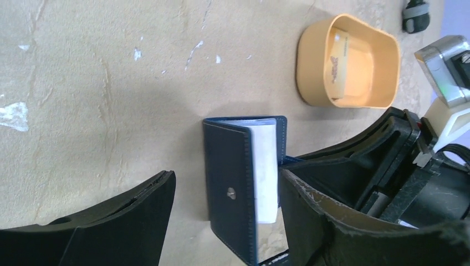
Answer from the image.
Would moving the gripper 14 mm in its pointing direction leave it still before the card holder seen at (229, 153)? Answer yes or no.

yes

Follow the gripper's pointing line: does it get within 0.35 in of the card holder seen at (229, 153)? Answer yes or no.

no

